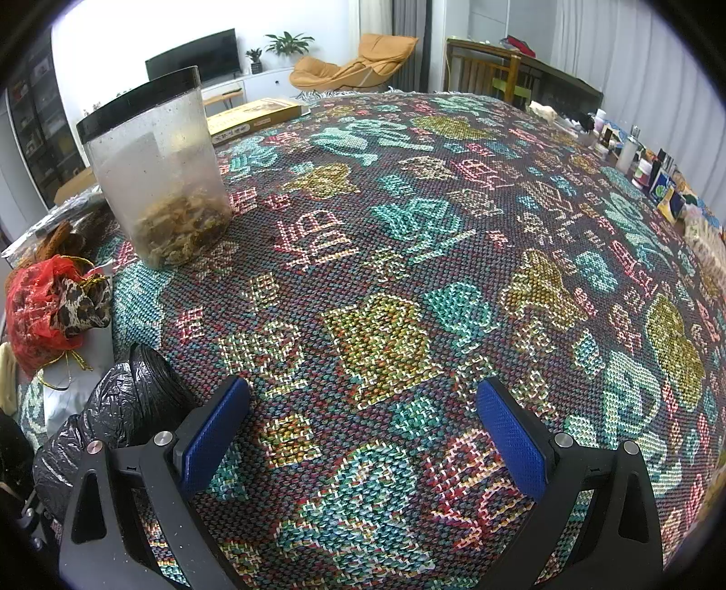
**Question:** What's the camera depth reading for the surface at (330, 321)?
**Answer:** roughly 13.0cm

**Question:** distance from camera to the surface at (594, 297)?
**Answer:** roughly 13.6cm

**Question:** I want the one farther from the camera, the surface at (300, 140) or the surface at (596, 284).
**Answer:** the surface at (300, 140)

